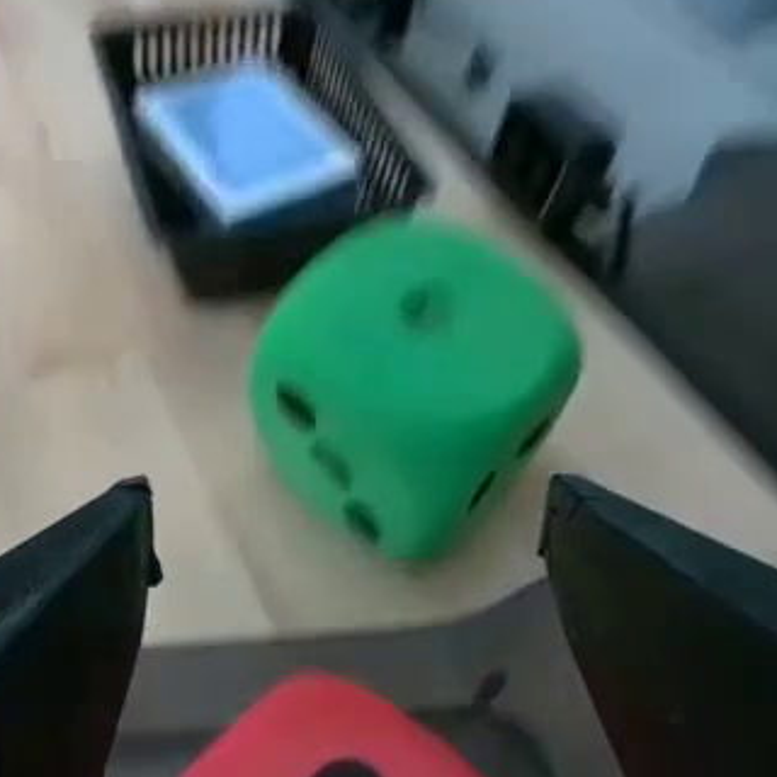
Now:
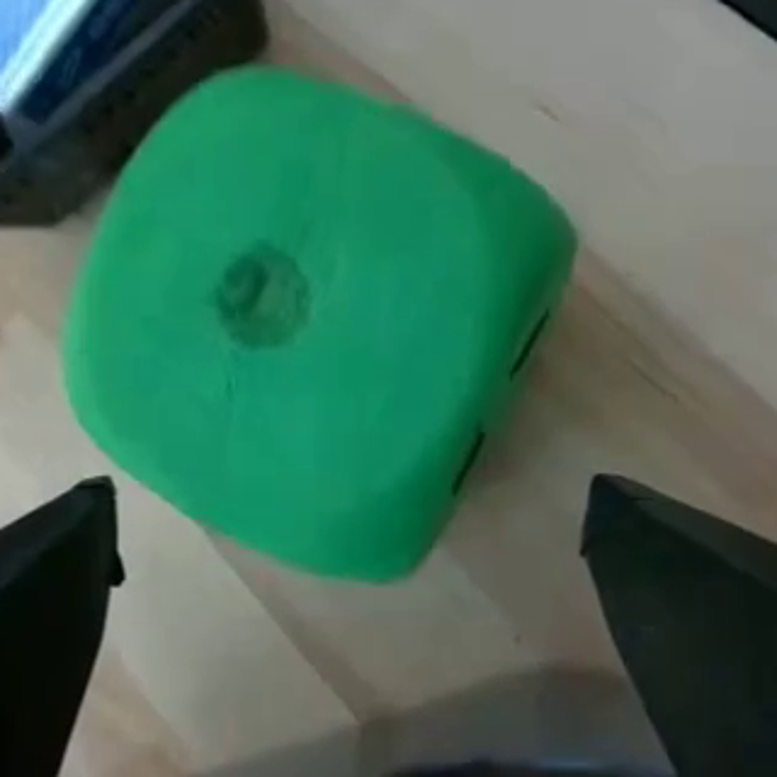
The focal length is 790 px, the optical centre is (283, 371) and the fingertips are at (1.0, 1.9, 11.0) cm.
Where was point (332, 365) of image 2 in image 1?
[456, 352]
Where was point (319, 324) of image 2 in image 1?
[454, 332]
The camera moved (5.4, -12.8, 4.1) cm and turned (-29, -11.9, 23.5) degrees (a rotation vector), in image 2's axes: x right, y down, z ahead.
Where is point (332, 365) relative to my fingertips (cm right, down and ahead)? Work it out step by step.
Same point in image 1: (456, 352)
Lens distortion: small
Corrected for the turn = (456, 352) rotated by (29, 11.9, -23.5) degrees = (564, -235)
Parallax in y = -235 - 365 = -600 px
Pixels from centre = -235 - 371 = -606 px
Depth = (focal length * move down - pixels from centre * move ahead) / parallax = (790 * (-12.8) - (-606) * 4.1) / (-600) = (-10112 - (-2484.6)) / (-600) = -7627.4 / (-600) = 12.7 cm
Right of the camera = (x - centre x) * depth / focal length = (332 - 283) * 12.7 / 790 = 0.8 cm
Down from the camera = (y - centre y) * depth / focal length = (365 - 371) * 12.7 / 790 = -0.1 cm
Offset = (right, down, depth) - fingertips = (0.8, -0.1, 12.7) - (1.0, 1.9, 11.0) = (-0.2, -2.0, 1.7) cm
Between the fingers? no
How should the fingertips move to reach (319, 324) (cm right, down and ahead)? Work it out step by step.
Same point in image 1: (454, 332)
Lens distortion: small
Corrected for the turn = (454, 332) rotated by (29, 11.9, -23.5) degrees = (555, -262)
Parallax in y = -262 - 324 = -586 px
Pixels from centre = -262 - 371 = -633 px
Depth = (focal length * move down - pixels from centre * move ahead) / parallax = (790 * (-12.8) - (-633) * 4.1) / (-586) = (-10112 - (-2595.3)) / (-586) = -7516.7 / (-586) = 12.8 cm
Right of the camera = (x - centre x) * depth / focal length = (319 - 283) * 12.8 / 790 = 0.6 cm
Down from the camera = (y - centre y) * depth / focal length = (324 - 371) * 12.8 / 790 = -0.8 cm
Offset = (right, down, depth) - fingertips = (0.6, -0.8, 12.8) - (1.0, 1.9, 11.0) = (-0.4, -2.7, 1.8) cm
Between the fingers? no
